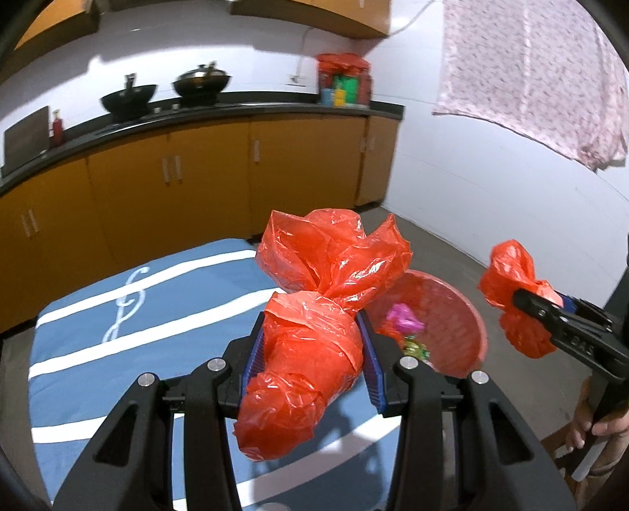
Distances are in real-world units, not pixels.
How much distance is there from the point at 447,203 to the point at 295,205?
103.8 centimetres

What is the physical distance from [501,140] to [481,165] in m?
0.224

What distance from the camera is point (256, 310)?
14.26 inches

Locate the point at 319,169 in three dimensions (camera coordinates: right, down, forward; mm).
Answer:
(31, -504, 1367)

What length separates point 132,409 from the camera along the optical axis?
0.045m

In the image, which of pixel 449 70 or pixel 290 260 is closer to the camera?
pixel 290 260

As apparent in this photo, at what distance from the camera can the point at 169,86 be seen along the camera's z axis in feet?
3.299

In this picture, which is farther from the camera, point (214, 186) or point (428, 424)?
point (214, 186)

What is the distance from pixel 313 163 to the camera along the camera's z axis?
1.321m

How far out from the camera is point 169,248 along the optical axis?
3.429 ft

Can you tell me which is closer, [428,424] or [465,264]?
[428,424]

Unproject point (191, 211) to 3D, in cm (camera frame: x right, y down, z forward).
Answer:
(-57.5, -20.6, 102.9)

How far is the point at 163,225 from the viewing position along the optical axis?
968mm

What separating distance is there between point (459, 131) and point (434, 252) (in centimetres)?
83.3

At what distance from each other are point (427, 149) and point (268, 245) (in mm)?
1739

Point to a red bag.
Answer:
[314,315]

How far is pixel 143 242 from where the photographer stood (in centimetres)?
93.6

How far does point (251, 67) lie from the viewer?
48.98 inches
